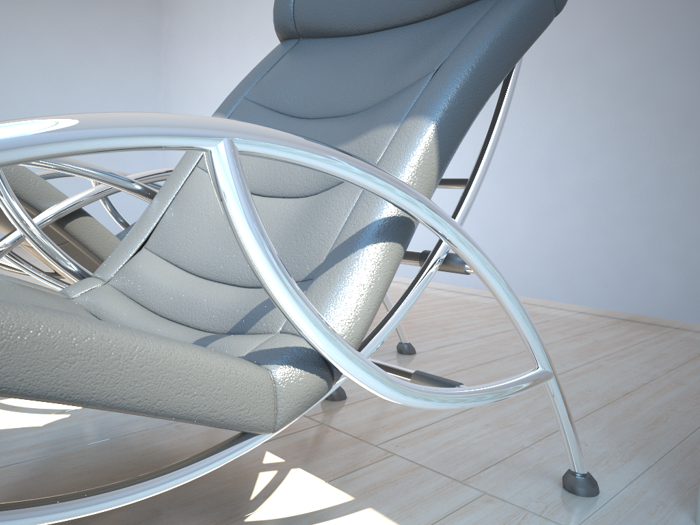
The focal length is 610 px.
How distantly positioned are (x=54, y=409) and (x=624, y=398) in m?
1.70

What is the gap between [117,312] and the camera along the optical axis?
1.06m

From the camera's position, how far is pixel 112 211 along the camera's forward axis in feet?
7.42

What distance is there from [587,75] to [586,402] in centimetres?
219

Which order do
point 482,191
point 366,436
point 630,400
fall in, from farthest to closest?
point 482,191 > point 630,400 > point 366,436

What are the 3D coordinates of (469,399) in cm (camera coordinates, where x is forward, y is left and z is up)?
(92, -18, -21)

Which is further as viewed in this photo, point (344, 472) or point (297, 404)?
point (344, 472)

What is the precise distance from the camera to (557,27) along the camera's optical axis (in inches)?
137

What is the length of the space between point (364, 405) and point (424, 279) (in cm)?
94

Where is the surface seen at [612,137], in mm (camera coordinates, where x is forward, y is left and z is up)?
(3302, -1428, 683)

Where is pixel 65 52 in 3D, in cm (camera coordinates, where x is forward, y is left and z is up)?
(593, 279, 205)

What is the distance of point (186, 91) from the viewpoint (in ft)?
20.8

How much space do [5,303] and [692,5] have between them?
11.3 ft

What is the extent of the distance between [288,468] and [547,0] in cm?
106

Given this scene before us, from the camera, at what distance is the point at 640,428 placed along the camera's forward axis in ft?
5.49

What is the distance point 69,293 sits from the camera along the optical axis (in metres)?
1.14

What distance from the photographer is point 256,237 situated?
602 millimetres

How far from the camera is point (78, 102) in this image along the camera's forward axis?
19.9 feet

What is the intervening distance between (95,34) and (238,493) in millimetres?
6096

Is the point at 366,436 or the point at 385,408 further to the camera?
the point at 385,408

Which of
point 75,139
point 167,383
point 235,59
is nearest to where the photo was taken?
point 75,139

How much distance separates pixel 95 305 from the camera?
3.58 ft

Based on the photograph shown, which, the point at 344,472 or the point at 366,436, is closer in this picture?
the point at 344,472
